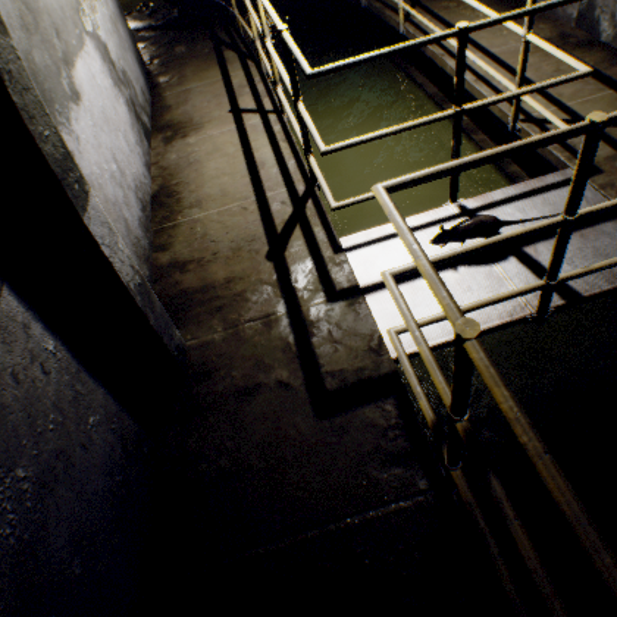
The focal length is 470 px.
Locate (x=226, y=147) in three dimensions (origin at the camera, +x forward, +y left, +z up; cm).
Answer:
(438, 79, 156)

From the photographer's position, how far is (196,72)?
559 centimetres

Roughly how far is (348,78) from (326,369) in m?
5.62

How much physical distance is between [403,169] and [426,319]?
3252mm

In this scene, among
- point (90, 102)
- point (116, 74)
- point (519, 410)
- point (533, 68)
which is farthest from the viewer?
point (533, 68)

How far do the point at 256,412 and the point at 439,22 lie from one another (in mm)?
5097

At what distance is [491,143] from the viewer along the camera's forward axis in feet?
15.8

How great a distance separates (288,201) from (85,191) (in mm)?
1948

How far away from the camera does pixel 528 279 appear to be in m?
2.89

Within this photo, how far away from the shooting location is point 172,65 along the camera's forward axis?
19.2ft

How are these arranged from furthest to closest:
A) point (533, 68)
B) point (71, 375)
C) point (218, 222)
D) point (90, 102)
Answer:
point (533, 68)
point (218, 222)
point (90, 102)
point (71, 375)

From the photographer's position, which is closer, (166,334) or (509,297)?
(509,297)

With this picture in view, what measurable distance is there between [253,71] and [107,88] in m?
2.26

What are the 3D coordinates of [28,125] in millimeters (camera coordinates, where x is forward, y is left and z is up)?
(1556, 974, 637)

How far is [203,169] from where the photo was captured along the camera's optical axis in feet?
13.8

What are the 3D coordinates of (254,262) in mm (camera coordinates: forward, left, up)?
(3373, 389, 344)

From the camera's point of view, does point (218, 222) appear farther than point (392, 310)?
Yes

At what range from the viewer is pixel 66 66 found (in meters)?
2.75

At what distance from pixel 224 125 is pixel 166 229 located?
155 cm

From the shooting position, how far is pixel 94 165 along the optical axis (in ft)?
9.31

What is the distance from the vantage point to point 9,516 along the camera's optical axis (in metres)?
1.42

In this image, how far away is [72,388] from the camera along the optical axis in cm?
194

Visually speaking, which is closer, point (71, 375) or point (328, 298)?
point (71, 375)
